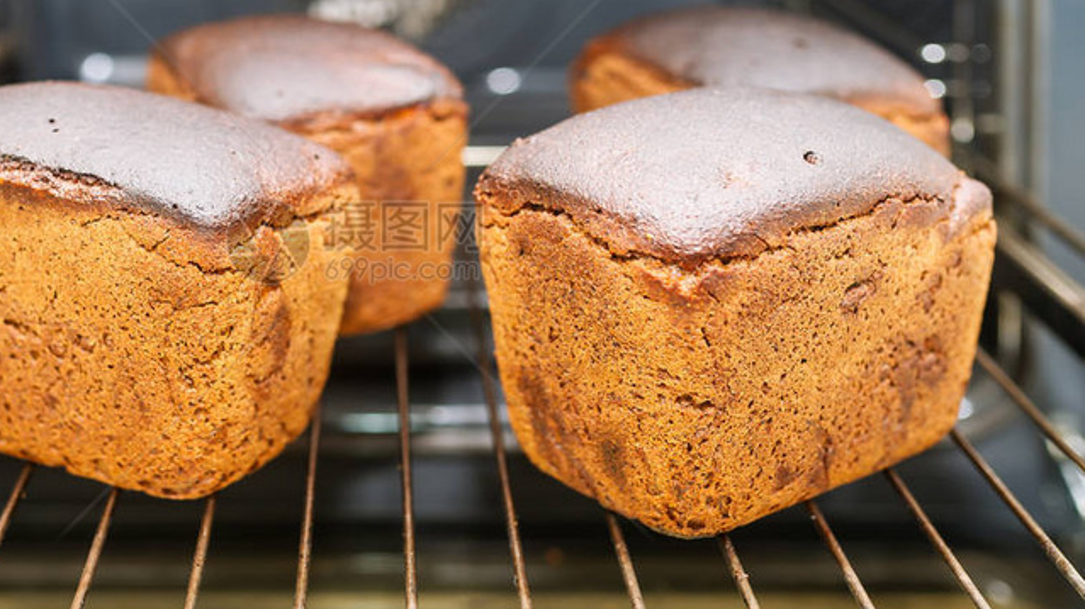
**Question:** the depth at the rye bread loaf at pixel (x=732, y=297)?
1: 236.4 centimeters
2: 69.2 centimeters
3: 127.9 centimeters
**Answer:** 2

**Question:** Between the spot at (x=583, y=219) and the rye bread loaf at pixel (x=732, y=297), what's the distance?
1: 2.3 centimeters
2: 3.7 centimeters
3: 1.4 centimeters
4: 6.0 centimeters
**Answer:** 4

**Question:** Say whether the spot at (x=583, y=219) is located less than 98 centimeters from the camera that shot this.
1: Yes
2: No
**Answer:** 1

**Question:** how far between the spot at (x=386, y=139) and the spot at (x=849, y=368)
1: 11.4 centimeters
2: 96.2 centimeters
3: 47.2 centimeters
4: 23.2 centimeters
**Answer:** 4

